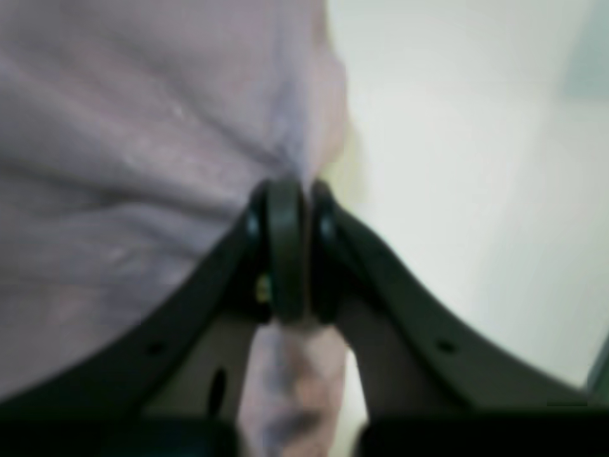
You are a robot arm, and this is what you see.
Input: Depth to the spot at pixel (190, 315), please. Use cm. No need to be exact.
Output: 7
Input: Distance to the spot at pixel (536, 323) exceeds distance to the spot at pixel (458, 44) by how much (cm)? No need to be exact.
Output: 3
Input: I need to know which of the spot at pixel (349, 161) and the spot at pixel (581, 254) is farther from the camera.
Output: spot at pixel (581, 254)
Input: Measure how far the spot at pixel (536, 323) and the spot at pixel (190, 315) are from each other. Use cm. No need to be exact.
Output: 18
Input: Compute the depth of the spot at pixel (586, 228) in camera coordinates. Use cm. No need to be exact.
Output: 17
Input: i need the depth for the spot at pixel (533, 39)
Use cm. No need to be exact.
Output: 15
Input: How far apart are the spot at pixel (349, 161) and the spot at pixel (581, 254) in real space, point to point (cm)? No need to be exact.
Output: 13
